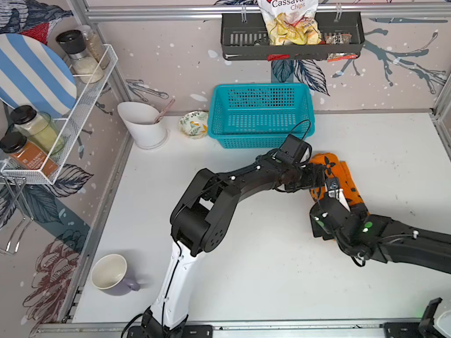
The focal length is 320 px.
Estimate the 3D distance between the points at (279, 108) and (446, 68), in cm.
62.4
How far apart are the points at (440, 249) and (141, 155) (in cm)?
95.2
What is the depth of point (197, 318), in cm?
79.7
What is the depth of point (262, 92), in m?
1.214
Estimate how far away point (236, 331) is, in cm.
77.6
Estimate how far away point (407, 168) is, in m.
1.079
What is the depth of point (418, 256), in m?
0.537
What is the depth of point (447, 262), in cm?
49.7
